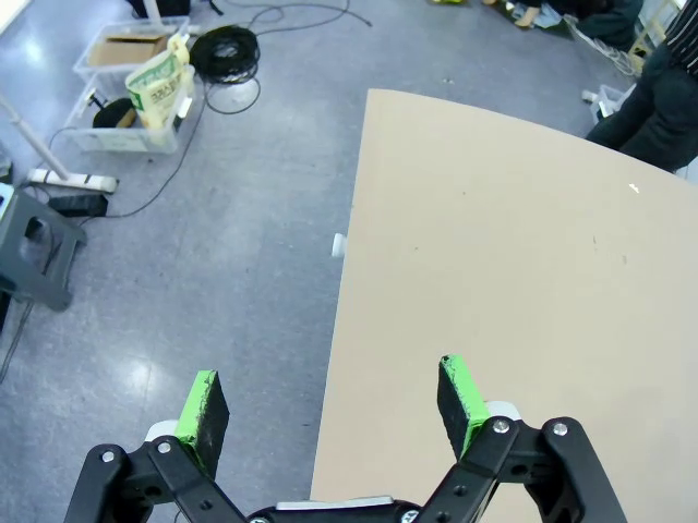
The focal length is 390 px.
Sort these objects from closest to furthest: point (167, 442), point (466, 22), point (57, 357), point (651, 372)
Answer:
point (167, 442)
point (651, 372)
point (57, 357)
point (466, 22)

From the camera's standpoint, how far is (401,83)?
1.699 m

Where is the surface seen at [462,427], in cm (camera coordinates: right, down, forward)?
(3.0, 4.2, 10.5)

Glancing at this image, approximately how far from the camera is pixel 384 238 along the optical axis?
0.431 meters

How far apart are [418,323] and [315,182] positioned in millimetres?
1194

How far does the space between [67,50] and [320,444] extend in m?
2.809

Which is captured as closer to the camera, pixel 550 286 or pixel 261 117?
pixel 550 286

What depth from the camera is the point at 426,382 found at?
386 millimetres

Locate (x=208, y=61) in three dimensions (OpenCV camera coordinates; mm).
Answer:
(-698, -1040, 1570)

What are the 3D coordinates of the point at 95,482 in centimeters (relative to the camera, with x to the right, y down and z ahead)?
(-6.3, 4.8, 7.1)

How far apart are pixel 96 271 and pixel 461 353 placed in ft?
4.956

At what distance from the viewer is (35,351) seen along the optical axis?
124.8 cm

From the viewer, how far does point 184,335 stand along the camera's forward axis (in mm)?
1303

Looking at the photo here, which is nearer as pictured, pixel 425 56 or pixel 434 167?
pixel 434 167

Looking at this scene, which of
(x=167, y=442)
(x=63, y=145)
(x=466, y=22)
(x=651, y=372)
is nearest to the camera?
(x=167, y=442)

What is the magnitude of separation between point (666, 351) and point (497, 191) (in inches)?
12.93

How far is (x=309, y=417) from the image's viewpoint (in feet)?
4.069

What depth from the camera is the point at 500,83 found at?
1767mm

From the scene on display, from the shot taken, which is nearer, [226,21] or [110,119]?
[110,119]

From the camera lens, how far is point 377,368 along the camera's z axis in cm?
38.7

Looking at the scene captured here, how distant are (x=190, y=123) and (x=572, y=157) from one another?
62.68 inches

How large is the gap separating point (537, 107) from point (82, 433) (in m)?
2.528

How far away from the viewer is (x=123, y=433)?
119.2cm
